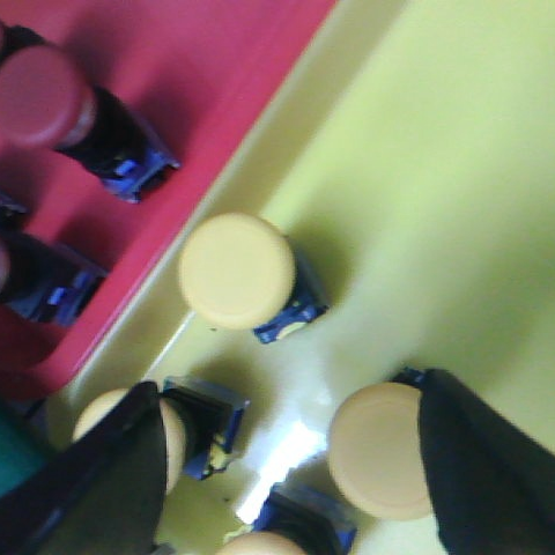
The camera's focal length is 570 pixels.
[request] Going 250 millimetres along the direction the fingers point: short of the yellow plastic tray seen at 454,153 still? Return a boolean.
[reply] False
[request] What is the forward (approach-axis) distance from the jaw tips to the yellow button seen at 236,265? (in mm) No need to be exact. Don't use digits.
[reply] Seventy-four millimetres.
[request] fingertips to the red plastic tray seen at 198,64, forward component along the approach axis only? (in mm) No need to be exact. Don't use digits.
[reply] One hundred ninety-eight millimetres.
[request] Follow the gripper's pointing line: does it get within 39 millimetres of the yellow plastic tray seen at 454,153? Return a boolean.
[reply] False
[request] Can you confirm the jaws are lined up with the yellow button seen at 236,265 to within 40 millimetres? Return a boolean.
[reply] True
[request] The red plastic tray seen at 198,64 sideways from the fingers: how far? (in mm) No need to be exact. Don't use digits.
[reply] Forty-seven millimetres left.
